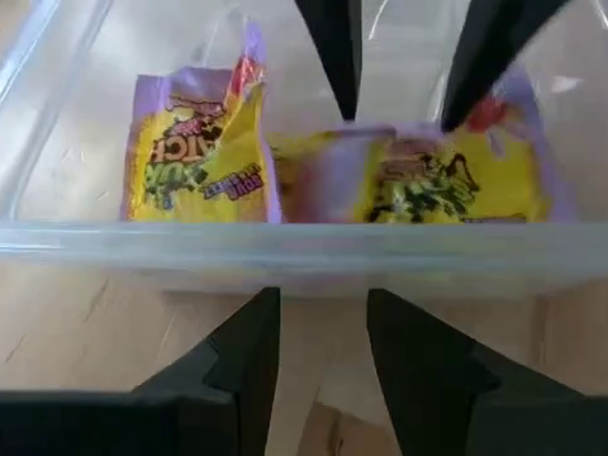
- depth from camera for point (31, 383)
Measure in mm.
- Depth: 141mm.
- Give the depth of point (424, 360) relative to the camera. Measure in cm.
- Looks like 7.2cm.
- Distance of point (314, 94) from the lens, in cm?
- Estimated at 19.7cm.
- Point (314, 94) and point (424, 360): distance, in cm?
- Roughly 15.3cm in a straight line.
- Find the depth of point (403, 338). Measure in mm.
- Around 81mm.
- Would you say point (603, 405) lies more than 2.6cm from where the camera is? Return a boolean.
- True
